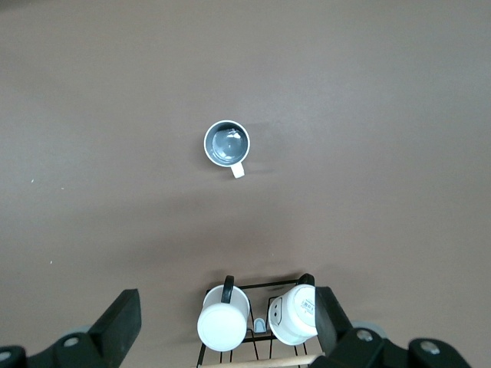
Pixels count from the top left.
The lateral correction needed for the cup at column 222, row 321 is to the left.
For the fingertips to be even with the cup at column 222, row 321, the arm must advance 13 inches.
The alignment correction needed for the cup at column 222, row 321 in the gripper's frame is 1 inch left and 9 inches down.
